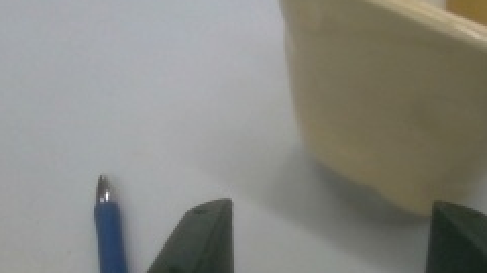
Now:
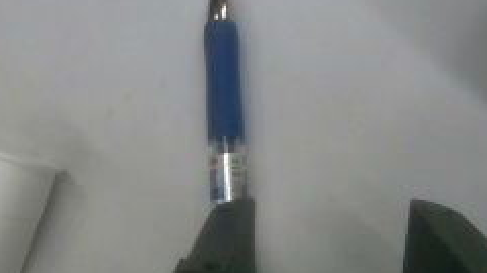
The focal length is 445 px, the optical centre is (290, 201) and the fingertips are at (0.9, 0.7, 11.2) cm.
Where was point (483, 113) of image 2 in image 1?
[294, 229]
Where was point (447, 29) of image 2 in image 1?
[261, 180]
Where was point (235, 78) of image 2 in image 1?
[118, 238]
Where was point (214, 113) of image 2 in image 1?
[105, 264]
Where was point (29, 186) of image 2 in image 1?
out of view
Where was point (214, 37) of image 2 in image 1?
[101, 213]
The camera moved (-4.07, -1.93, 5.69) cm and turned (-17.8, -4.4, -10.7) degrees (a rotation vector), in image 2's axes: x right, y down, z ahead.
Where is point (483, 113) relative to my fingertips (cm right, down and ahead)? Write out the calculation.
Same point in image 1: (294, 229)
Lens distortion: small
Corrected for the turn = (294, 229) rotated by (17.8, 4.4, 10.7) degrees = (337, 93)
Parallax in x = 337 - 483 = -146 px
Pixels from centre = 337 - 290 = 47 px
Depth = (focal length · move right - pixels from centre · move ahead) / parallax = (445 · (-4.07) - 47 · 5.69) / (-146) = (-1811.15 - 267.43) / (-146) = -2078.58 / (-146) = 14.2 cm
Right of the camera = (x - centre x) · depth / focal length = (483 - 290) · 14.2 / 445 = 6.2 cm
Down from the camera = (y - centre y) · depth / focal length = (113 - 201) · 14.2 / 445 = -2.8 cm
From the fingertips = (right, down, depth) - fingertips = (6.2, -2.8, 14.2) - (0.9, 0.7, 11.2) = (5.3, -3.5, 3.0) cm
Between the fingers? no
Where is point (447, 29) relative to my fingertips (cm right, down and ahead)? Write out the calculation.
Same point in image 1: (261, 180)
Lens distortion: small
Corrected for the turn = (261, 180) rotated by (17.8, 4.4, 10.7) degrees = (313, 33)
Parallax in x = 313 - 447 = -134 px
Pixels from centre = 313 - 290 = 23 px
Depth = (focal length · move right - pixels from centre · move ahead) / parallax = (445 · (-4.07) - 23 · 5.69) / (-134) = (-1811.15 - 130.87) / (-134) = -1942.02 / (-134) = 14.5 cm
Right of the camera = (x - centre x) · depth / focal length = (447 - 290) · 14.5 / 445 = 5.1 cm
Down from the camera = (y - centre y) · depth / focal length = (29 - 201) · 14.5 / 445 = -5.6 cm
From the fingertips = (right, down, depth) - fingertips = (5.1, -5.6, 14.5) - (0.9, 0.7, 11.2) = (4.2, -6.3, 3.3) cm
Between the fingers? no
